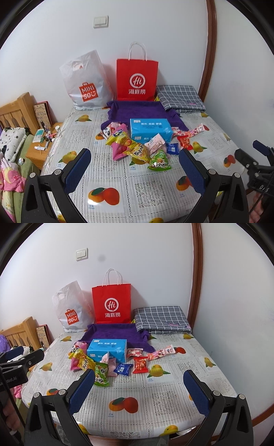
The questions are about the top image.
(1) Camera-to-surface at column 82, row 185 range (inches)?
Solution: 8.9
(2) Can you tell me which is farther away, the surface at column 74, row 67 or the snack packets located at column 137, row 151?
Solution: surface at column 74, row 67
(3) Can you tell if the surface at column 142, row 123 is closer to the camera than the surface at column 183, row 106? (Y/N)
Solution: Y
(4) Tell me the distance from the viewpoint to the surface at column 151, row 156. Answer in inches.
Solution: 12.8
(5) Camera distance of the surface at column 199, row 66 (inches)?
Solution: 25.1
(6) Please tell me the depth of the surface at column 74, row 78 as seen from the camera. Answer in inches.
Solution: 17.2
